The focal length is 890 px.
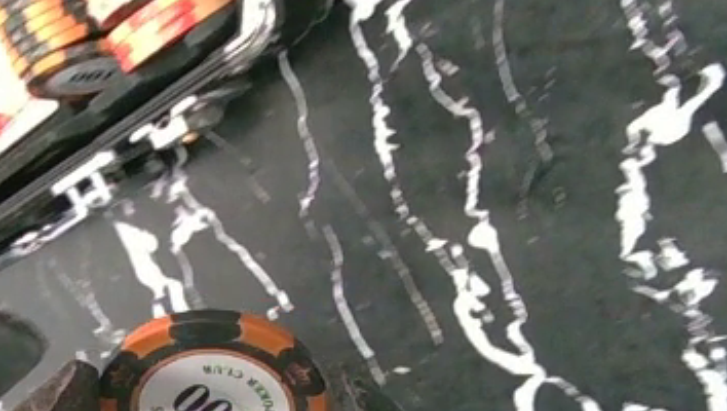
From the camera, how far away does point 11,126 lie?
28.8 centimetres

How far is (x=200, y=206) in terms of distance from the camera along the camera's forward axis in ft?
0.974

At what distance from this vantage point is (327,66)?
0.247 metres

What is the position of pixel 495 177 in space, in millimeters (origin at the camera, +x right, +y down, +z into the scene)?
(33, -7, 232)

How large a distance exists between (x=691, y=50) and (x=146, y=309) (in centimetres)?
21.8

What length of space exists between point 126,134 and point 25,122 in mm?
62

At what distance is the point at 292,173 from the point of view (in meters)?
0.269

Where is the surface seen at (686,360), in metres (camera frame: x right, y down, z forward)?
(0.077, 0.038, 0.223)

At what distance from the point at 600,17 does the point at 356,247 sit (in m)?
0.098

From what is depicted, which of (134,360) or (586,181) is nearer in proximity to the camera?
(134,360)

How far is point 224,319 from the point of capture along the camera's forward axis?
14.2 centimetres

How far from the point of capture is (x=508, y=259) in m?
0.240

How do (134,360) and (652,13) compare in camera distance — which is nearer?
(134,360)

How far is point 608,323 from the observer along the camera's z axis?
0.231m

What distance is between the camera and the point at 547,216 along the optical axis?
229mm

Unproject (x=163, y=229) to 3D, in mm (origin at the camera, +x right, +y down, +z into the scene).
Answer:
(-72, 8, 313)

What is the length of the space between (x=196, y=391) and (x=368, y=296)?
128 millimetres

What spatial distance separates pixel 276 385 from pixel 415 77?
11.0cm

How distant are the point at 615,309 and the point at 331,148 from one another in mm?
88

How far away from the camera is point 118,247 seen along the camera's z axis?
1.086ft

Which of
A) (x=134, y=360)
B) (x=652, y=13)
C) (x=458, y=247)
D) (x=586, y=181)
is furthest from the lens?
(x=458, y=247)

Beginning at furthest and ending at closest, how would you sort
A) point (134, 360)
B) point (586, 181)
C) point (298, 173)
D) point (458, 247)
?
1. point (298, 173)
2. point (458, 247)
3. point (586, 181)
4. point (134, 360)

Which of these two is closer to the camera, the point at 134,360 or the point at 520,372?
the point at 134,360
